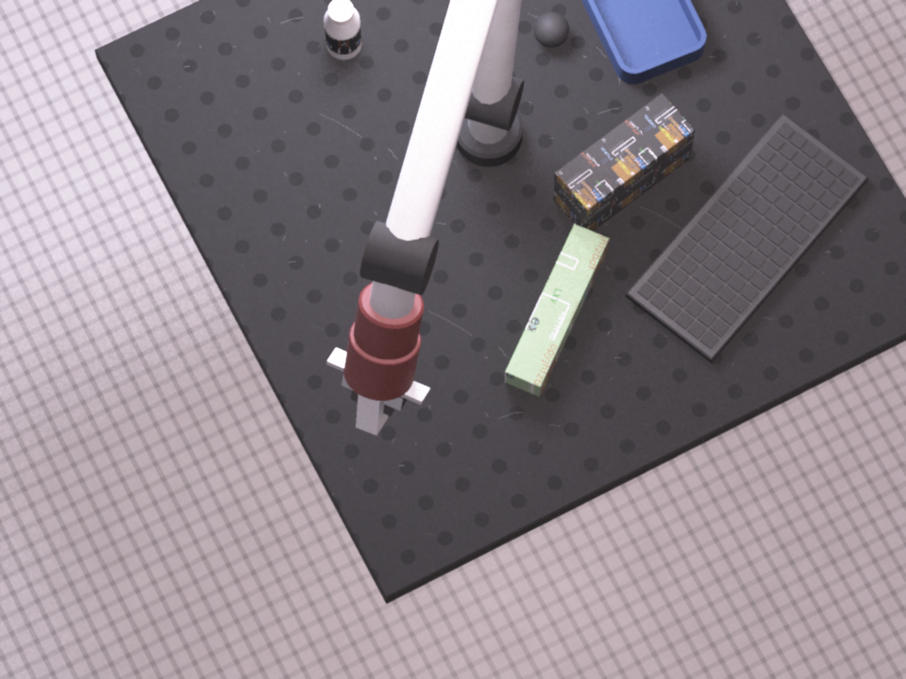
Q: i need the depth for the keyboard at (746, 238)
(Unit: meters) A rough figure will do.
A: 3.9
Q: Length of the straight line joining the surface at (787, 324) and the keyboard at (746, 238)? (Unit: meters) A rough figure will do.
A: 0.1
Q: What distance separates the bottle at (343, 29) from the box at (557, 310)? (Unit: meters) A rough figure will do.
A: 0.4
